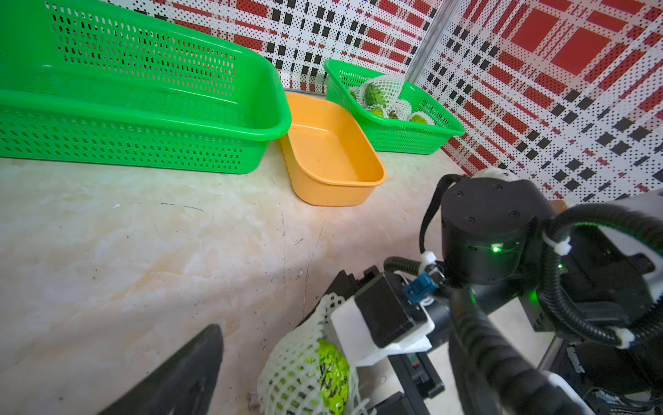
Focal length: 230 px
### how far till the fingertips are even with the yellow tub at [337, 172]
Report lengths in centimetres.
37.1

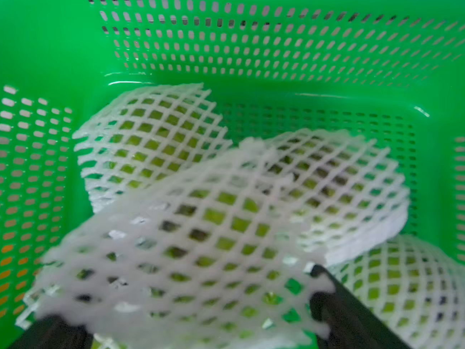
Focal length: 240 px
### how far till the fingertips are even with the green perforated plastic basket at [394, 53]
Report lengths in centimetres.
11.6

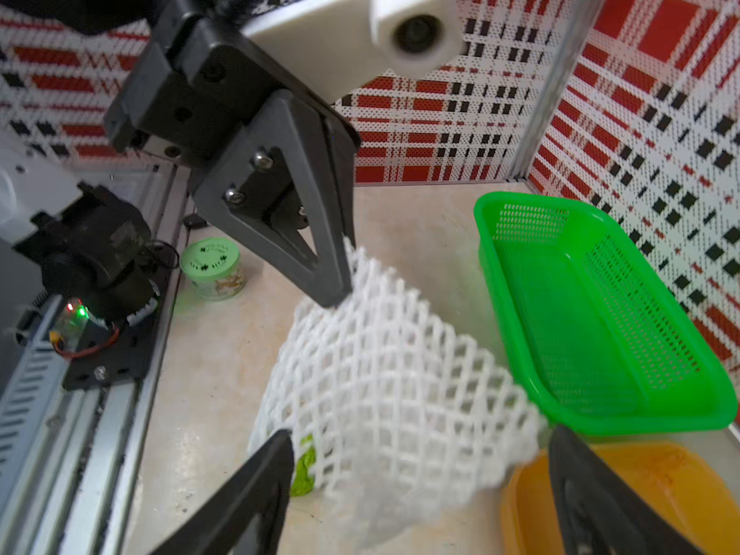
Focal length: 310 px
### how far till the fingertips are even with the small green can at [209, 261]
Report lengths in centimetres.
30.9

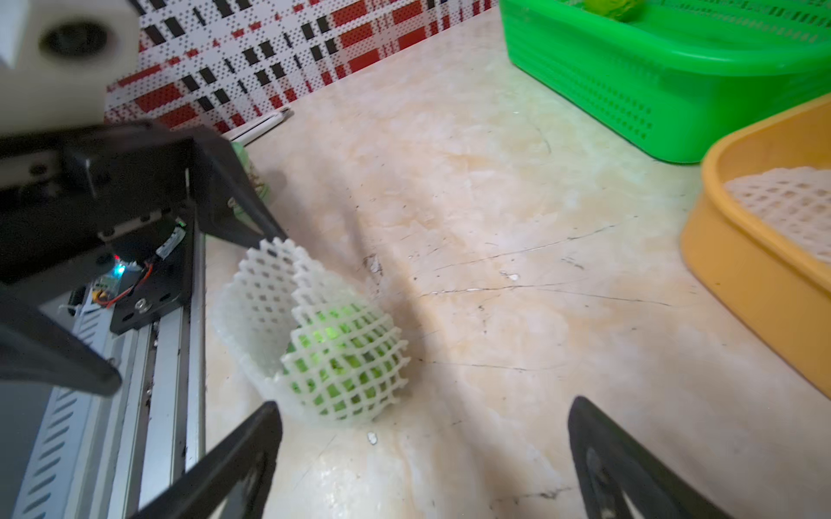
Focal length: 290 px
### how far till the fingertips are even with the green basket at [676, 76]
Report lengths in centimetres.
17.3

